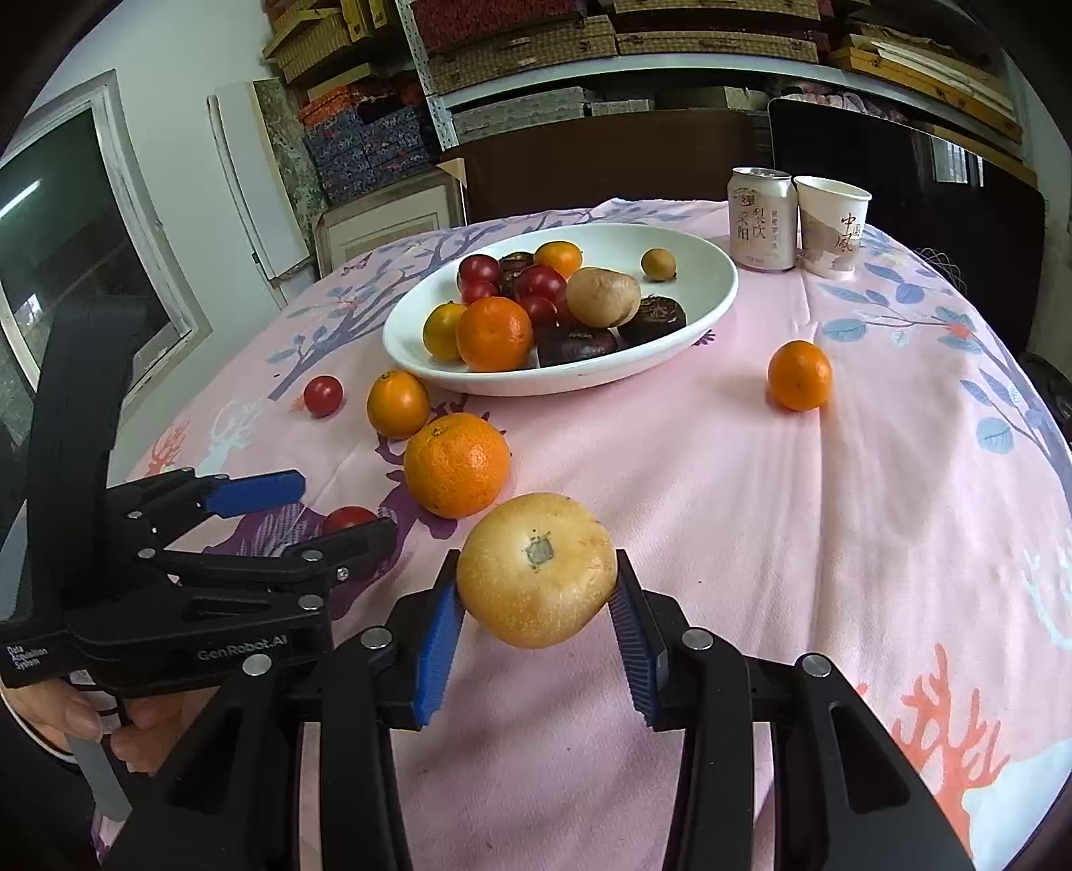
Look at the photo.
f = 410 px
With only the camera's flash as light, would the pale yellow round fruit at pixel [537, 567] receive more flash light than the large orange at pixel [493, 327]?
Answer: yes
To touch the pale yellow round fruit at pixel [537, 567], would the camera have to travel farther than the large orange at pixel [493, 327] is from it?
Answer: no
